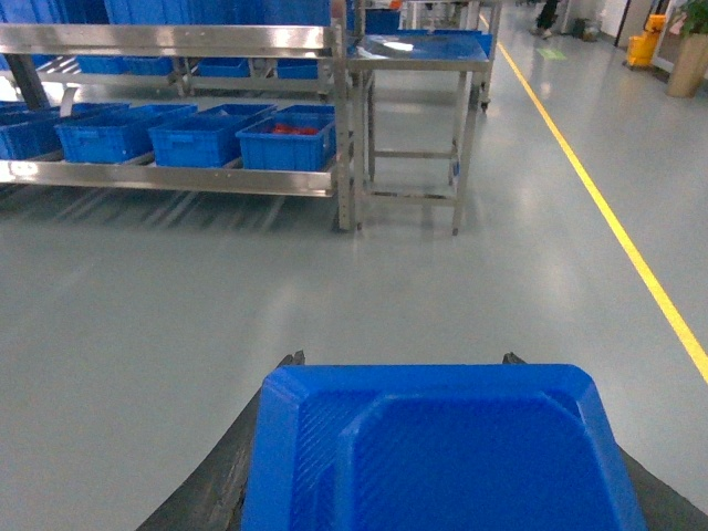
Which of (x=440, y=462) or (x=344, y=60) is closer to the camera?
(x=440, y=462)

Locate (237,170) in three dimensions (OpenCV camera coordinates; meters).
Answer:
(-0.550, -0.453, 1.912)

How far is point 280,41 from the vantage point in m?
1.591

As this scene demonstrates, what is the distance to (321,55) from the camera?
161.6 centimetres

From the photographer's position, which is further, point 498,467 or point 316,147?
point 316,147

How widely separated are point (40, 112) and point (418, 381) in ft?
9.630

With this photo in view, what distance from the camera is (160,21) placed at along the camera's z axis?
1.653 metres

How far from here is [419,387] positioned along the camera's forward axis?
0.066m

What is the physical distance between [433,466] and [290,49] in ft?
5.850

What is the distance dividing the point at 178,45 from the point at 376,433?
192.1cm

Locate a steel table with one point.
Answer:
[420,50]

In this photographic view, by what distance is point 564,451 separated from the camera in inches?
2.40

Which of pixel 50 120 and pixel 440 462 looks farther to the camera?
pixel 50 120

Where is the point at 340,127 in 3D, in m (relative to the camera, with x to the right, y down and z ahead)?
(-0.108, -0.627, 1.881)

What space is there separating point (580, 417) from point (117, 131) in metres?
2.296

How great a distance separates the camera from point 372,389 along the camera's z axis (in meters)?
0.066

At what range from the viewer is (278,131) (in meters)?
2.200

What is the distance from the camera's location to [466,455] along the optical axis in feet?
0.201
